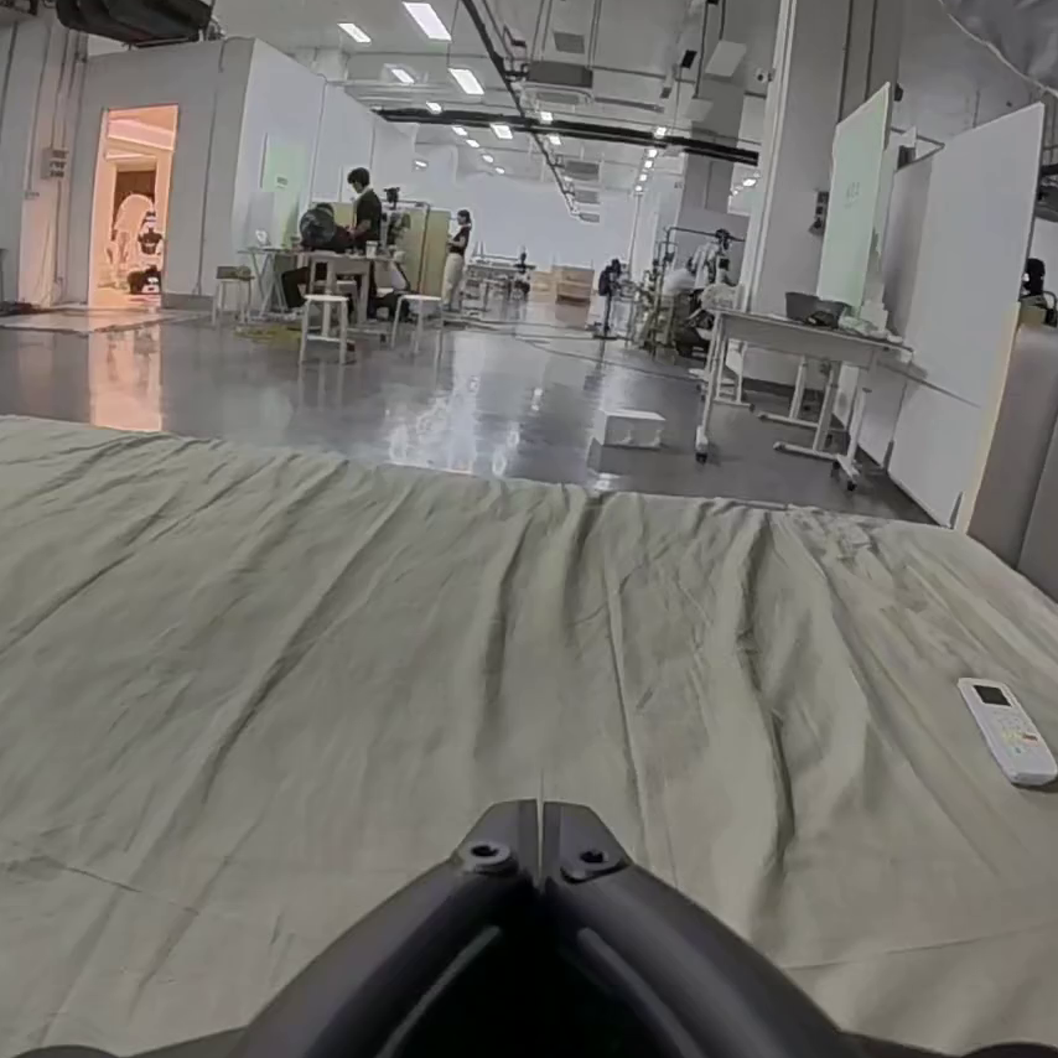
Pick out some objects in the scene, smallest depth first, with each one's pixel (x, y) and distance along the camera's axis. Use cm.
1. white box: [617, 428]; 329.6 cm
2. white desk: [833, 439]; 409.1 cm
3. white stool: [325, 320]; 475.2 cm
4. ceiling air conditioner: [571, 79]; 678.7 cm

